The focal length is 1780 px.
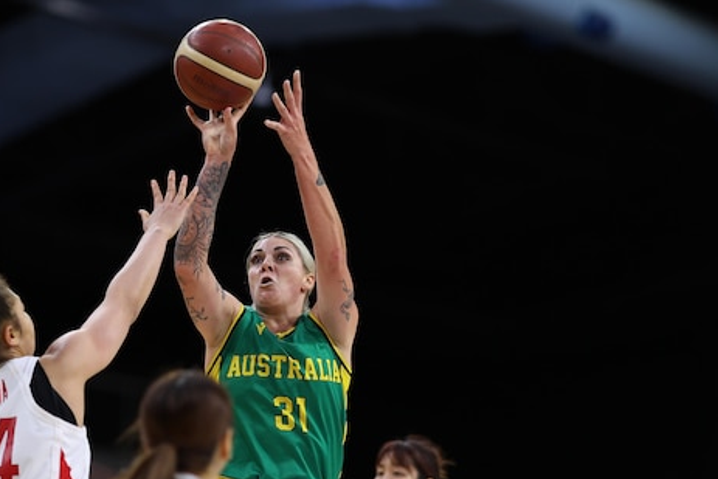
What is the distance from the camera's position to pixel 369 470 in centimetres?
3090

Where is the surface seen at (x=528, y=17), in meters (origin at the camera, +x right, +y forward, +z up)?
(1.74, 18.53, 2.28)

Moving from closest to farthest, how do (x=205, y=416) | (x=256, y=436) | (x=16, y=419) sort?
1. (x=205, y=416)
2. (x=16, y=419)
3. (x=256, y=436)

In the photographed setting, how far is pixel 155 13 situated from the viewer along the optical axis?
1960 cm

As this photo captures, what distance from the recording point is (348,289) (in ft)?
22.6

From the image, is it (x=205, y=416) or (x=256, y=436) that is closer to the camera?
(x=205, y=416)

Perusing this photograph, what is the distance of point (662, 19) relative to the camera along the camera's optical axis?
1982 cm

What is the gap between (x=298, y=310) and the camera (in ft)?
22.5

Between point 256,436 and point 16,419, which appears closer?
point 16,419

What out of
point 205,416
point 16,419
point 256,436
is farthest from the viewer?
point 256,436

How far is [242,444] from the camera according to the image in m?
6.60

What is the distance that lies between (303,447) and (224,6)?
12.8 m

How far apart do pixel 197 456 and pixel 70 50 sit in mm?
16265

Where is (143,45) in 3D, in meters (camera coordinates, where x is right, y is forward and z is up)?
(-2.43, 20.17, 2.19)

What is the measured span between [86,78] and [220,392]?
16.5 metres

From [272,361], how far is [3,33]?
1487 centimetres

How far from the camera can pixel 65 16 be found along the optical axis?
19.7m

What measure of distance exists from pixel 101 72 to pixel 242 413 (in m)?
14.4

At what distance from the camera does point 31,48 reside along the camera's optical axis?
20.5 m

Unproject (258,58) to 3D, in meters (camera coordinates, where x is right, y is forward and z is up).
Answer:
(-0.39, 6.90, 0.70)

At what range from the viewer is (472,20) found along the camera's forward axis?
19.0 metres

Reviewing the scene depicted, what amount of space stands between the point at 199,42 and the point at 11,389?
1.83 m
